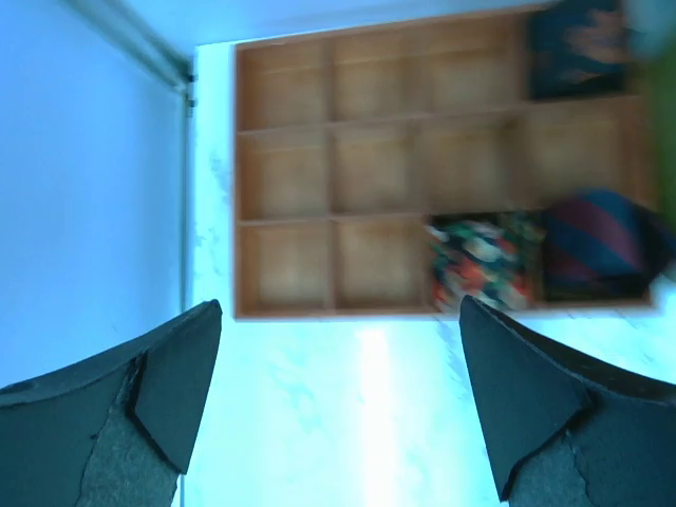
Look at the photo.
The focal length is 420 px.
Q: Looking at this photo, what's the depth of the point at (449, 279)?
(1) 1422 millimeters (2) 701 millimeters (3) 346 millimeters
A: 3
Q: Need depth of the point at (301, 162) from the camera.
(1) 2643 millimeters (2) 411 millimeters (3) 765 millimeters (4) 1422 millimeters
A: 2
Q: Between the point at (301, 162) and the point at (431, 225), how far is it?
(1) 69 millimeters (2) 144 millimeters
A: 2
